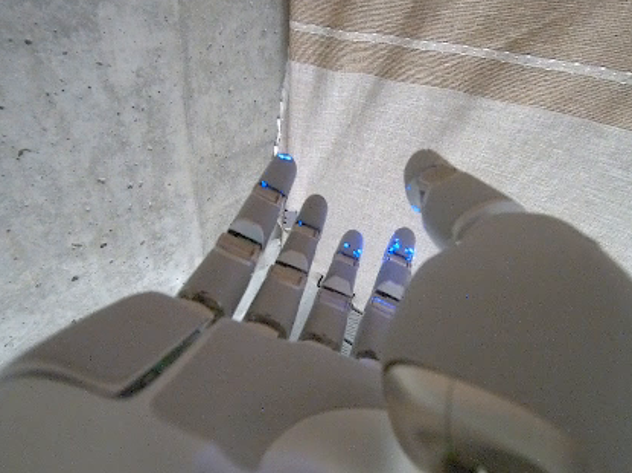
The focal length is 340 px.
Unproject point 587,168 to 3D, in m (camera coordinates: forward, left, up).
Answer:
(0.467, -0.394, 0.092)

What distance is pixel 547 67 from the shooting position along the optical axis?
1.479ft

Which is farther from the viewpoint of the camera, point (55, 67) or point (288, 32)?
point (288, 32)

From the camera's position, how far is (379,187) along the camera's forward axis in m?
0.683

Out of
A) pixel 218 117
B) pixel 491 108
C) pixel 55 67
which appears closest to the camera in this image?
pixel 55 67

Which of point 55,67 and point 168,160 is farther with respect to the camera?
point 168,160

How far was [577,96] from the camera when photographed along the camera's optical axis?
0.443m

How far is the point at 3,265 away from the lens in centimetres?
43.9

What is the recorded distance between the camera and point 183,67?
1.769 ft

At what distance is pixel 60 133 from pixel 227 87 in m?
0.270

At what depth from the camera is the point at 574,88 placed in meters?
0.442

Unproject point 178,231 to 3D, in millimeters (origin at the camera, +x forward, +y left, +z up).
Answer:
(658, 252, 5)

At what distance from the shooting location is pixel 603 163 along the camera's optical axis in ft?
1.486

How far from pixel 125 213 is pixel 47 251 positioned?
4.27 inches

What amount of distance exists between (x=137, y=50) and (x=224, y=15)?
158mm

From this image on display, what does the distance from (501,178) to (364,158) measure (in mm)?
254

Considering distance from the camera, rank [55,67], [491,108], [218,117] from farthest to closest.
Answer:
[218,117]
[491,108]
[55,67]

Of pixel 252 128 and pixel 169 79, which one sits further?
pixel 252 128

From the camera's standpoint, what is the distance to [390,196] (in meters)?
0.677

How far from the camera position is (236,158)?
2.336 ft

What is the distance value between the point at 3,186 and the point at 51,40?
0.512 ft

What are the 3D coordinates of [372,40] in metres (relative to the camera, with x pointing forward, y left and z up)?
(0.572, -0.095, 0.296)

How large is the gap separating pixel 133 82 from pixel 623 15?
24.24 inches
